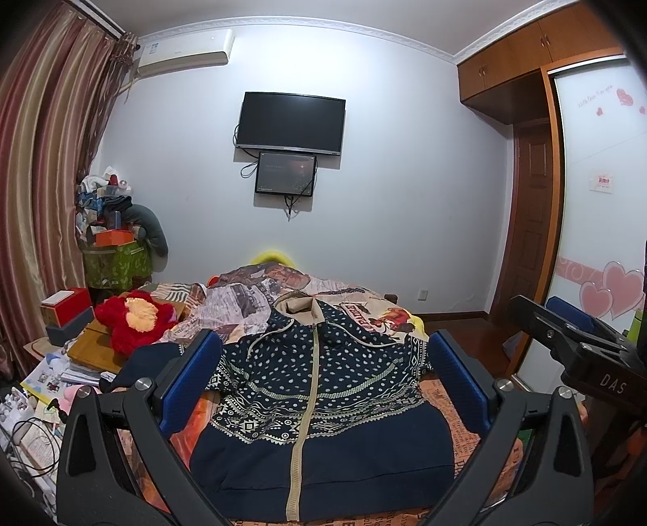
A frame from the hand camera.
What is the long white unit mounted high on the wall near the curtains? An air conditioner
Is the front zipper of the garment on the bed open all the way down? No, the front is closed.
Which is closer to the camera if you compare the bed @ [364, 308] and point [438, 444]? point [438, 444]
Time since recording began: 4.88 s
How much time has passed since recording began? 4.88 s
What's the distance to the dark blue hooded jacket @ [324, 405] from the camera position, in inches? 16.4 inches
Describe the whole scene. A dark, patterned zip-up jacket is spread out on a bed in a cluttered bedroom, with robot grippers on either side of it. Two dark screens and an air conditioner are mounted on the pale wall behind. Striped curtains and piles of belongings are on the left, and a panel decorated with pink hearts is on the right.
